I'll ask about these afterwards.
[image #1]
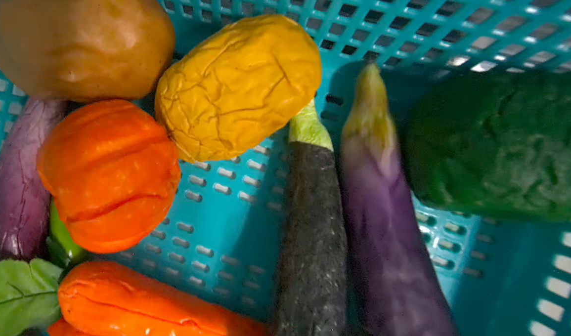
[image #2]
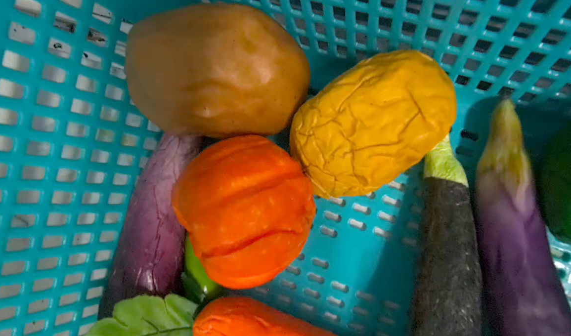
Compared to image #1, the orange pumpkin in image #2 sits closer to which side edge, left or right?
right
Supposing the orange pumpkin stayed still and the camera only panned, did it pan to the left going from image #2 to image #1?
no
